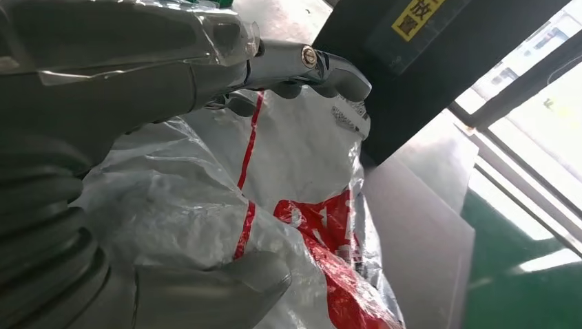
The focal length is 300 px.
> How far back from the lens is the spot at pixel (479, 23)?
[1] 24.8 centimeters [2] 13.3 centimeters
[1]
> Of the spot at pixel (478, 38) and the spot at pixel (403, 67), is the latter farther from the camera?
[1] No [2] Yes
[2]
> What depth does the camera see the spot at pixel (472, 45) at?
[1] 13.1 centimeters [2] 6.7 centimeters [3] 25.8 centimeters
[3]
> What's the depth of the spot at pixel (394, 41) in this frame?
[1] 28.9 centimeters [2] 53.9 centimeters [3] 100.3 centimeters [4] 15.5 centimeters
[1]
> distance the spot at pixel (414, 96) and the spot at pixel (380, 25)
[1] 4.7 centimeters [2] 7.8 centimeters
[2]
